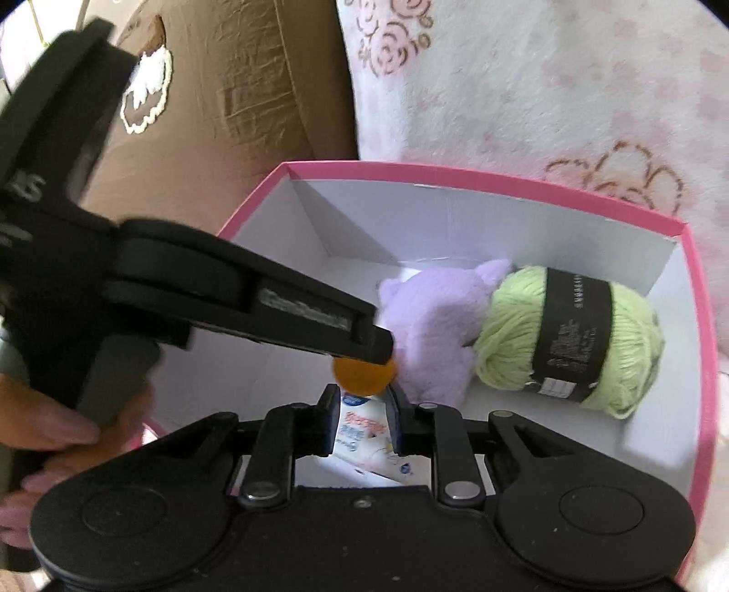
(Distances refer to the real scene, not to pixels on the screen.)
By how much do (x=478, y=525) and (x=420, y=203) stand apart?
20.3cm

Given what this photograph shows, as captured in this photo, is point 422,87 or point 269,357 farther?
point 269,357

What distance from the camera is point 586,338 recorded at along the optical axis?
0.150 meters

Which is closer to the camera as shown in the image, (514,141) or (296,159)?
(514,141)

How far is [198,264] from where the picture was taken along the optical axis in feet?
0.209

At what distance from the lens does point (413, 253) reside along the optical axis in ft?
0.869

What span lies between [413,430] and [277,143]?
232mm

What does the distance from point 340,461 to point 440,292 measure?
0.128 m

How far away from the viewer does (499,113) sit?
0.502ft

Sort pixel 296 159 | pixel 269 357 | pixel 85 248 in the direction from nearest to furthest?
1. pixel 85 248
2. pixel 296 159
3. pixel 269 357

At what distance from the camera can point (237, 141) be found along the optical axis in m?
0.235

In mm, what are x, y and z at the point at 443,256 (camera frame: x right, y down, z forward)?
(62, -45, 249)

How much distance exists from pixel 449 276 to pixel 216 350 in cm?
16.9

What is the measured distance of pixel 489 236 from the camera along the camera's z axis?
0.210m

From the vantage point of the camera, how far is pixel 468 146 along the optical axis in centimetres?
17.8

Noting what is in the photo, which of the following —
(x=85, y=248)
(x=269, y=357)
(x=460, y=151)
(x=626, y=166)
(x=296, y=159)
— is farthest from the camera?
(x=269, y=357)

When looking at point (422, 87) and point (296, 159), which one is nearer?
point (422, 87)

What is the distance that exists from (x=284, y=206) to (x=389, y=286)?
10.3 centimetres

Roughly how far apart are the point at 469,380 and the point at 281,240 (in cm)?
17.4

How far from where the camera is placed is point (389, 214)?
0.239 meters

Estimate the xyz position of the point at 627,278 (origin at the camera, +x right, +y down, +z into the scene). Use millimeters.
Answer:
(174, -25, 171)

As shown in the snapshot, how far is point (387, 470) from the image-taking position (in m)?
0.187

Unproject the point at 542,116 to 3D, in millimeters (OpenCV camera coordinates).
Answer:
(98, -108, 142)
